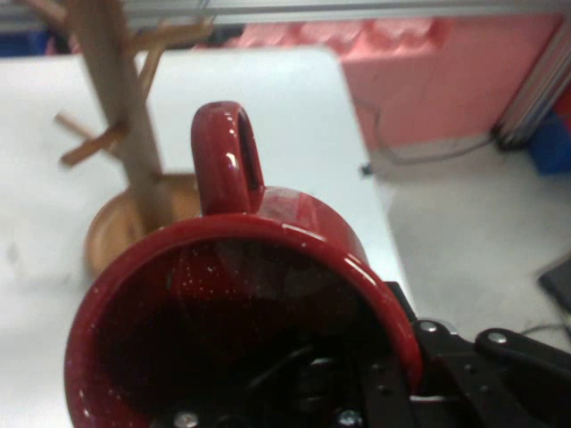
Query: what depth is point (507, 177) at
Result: 1363 mm
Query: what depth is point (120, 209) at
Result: 551 mm
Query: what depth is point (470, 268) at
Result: 1221 mm
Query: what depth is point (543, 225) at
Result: 1295 mm
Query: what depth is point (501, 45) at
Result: 1145 mm
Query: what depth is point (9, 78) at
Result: 656 mm
